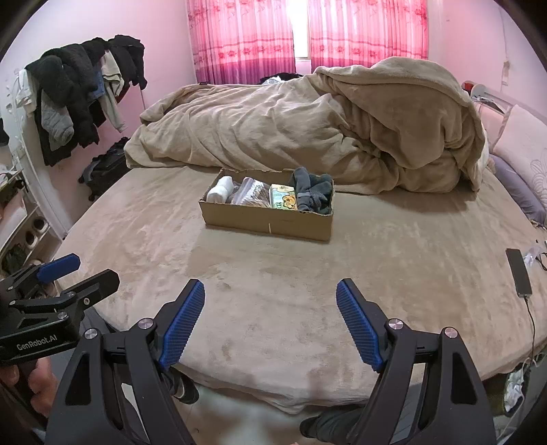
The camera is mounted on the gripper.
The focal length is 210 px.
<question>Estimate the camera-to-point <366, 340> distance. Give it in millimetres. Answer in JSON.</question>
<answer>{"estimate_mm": 74}</answer>
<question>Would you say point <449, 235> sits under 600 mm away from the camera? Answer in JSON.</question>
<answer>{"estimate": true}</answer>
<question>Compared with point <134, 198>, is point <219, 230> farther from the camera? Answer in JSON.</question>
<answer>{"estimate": false}</answer>
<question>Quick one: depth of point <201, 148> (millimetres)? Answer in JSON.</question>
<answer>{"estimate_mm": 574}</answer>
